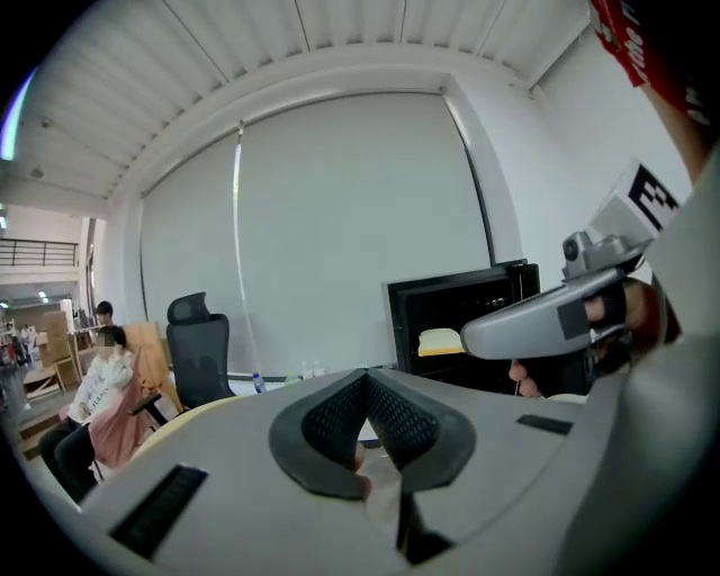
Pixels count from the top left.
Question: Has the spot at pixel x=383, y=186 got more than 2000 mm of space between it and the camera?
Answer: No

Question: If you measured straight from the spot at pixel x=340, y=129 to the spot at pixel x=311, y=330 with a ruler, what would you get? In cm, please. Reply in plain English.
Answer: The segment joining the spot at pixel x=340, y=129 and the spot at pixel x=311, y=330 has a length of 142.1 cm.

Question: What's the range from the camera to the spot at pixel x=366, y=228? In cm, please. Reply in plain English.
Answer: The spot at pixel x=366, y=228 has a depth from the camera of 100.1 cm.

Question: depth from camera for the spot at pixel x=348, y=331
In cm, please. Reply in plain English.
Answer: From the lens, the spot at pixel x=348, y=331 is about 103.1 cm away.

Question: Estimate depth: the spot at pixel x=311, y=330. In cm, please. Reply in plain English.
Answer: From the lens, the spot at pixel x=311, y=330 is about 103.7 cm away.

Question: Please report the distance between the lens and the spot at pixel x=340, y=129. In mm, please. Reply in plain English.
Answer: From the viewpoint of this photo, the spot at pixel x=340, y=129 is 966 mm away.

